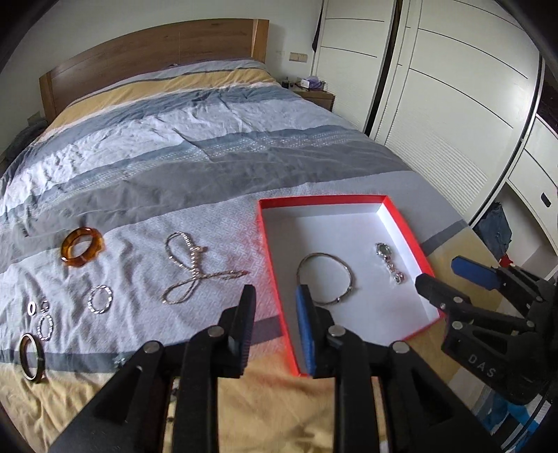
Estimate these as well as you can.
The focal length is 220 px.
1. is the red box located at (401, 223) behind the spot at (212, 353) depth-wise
yes
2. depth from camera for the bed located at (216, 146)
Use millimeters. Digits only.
437
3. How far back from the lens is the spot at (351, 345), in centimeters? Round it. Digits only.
7
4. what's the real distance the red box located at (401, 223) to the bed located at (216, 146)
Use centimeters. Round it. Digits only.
40
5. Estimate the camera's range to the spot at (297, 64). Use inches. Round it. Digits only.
57
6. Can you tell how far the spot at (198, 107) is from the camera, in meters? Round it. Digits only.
0.64
